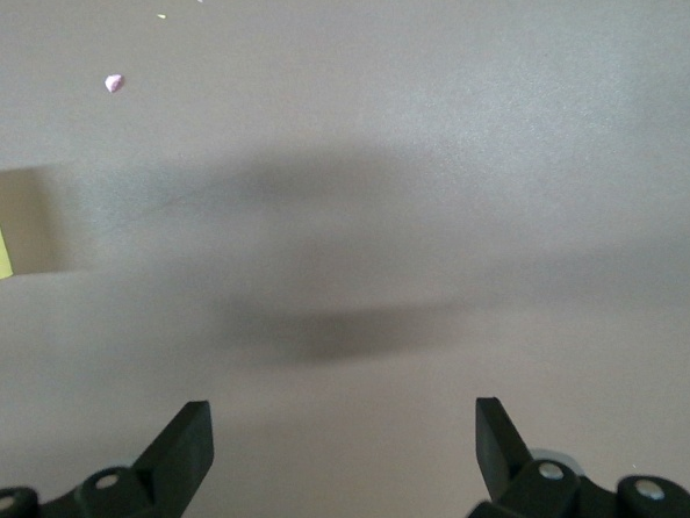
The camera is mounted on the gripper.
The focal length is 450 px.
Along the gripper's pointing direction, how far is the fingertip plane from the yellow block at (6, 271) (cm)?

11.7 cm.

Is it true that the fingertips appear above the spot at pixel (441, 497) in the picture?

Yes.

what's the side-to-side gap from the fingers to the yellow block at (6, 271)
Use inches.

Left by 8.5 in.

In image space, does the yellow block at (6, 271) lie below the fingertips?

No.

